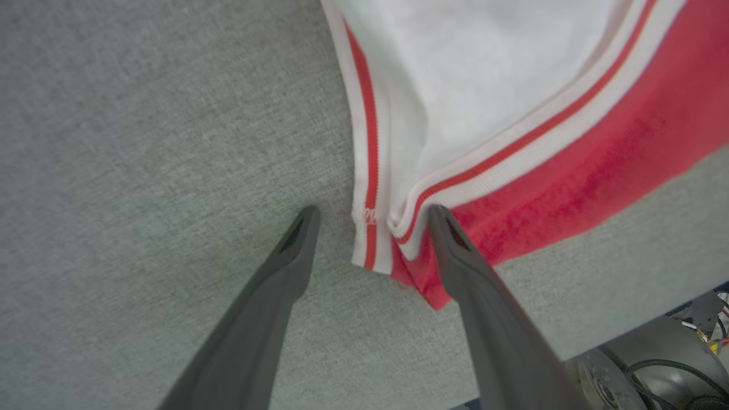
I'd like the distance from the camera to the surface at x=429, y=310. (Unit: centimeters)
12.4 cm
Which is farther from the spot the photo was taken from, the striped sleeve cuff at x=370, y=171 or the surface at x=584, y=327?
the surface at x=584, y=327
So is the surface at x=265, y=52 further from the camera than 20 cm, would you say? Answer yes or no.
no
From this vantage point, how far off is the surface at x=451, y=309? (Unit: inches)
5.0 in
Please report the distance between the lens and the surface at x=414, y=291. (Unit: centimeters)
11.9 cm
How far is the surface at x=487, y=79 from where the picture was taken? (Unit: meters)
0.087 m
